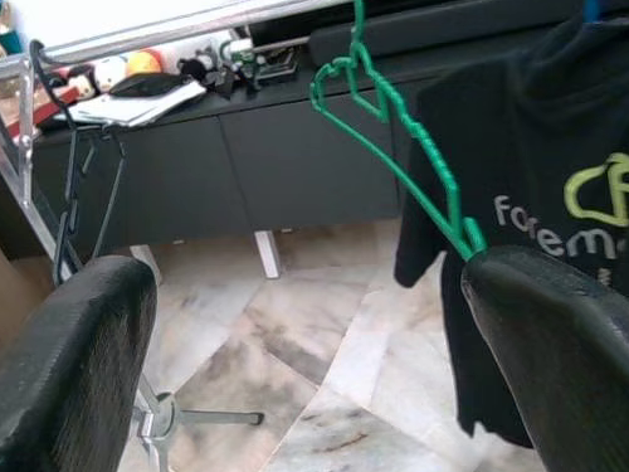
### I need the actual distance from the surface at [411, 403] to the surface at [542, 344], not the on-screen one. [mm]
About 1069 millimeters.

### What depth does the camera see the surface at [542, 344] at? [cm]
It's 8.0 centimeters away.

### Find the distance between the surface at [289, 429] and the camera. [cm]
Approximately 107.7 centimeters.

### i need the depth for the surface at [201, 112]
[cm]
It's roughly 117.5 centimeters from the lens.

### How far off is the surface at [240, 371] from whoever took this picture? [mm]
The surface at [240, 371] sits about 1246 millimeters away.

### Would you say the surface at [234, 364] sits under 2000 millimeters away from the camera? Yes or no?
yes

